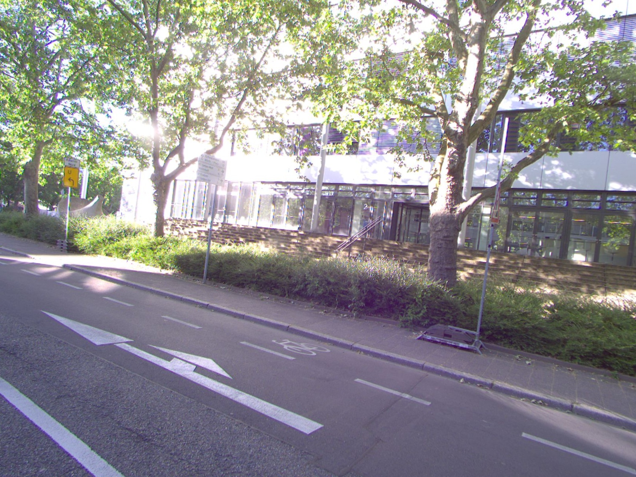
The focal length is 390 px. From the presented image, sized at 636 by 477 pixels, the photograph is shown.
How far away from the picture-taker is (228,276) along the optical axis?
1107cm

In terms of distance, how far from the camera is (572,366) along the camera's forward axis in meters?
6.60

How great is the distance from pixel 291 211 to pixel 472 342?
79.9ft

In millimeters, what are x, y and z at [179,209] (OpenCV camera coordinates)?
(-11815, -2395, 33697)

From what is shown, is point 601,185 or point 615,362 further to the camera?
point 601,185

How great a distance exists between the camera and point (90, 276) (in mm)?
11070

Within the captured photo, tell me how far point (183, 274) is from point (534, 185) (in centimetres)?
1622

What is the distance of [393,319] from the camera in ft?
27.7

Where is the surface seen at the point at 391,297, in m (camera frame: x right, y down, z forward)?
(1.60, 1.24, 8.49)

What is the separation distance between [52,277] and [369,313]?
312 inches

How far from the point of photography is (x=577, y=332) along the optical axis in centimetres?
703

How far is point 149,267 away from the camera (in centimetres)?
1304

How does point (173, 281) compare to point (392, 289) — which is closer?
point (392, 289)

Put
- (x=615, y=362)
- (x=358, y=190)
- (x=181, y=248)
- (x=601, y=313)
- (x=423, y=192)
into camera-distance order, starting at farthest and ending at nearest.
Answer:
(x=423, y=192) → (x=358, y=190) → (x=181, y=248) → (x=601, y=313) → (x=615, y=362)

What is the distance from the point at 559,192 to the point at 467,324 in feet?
46.0

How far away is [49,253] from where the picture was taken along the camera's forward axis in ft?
48.1

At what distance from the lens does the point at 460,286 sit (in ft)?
28.6

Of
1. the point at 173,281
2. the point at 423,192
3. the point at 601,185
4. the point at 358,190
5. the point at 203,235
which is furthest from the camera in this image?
the point at 423,192

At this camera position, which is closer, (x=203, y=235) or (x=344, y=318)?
(x=344, y=318)

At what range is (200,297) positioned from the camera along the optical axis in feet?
30.8

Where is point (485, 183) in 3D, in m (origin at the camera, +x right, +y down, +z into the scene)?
(8.44, -2.68, 19.79)

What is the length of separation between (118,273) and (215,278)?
286cm

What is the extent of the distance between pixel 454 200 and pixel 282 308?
4.53 meters
